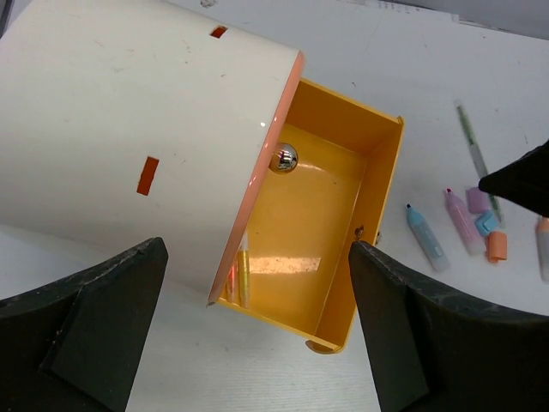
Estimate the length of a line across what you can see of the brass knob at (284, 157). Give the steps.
Actual size: about 2.1 cm
Opposite edges: (280, 173), (289, 144)
Apparent size = sqrt((289 - 280)^2 + (173 - 144)^2) = 30 px
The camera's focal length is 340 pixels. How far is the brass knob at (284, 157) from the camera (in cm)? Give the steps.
Distance from the camera = focal length * actual size / apparent size = 340 * 2.1 / 30 = 23.8 cm
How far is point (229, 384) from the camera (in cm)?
38.6
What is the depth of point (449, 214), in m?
0.501
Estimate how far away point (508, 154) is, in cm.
55.5
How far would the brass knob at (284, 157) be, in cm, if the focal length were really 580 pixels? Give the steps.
Distance from the camera = focal length * actual size / apparent size = 580 * 2.1 / 30 = 40.6 cm
